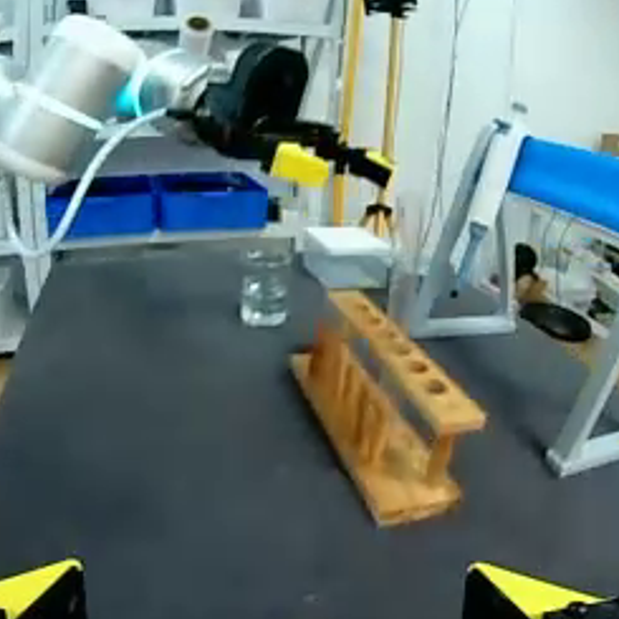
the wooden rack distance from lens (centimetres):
40.5
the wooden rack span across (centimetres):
10.2
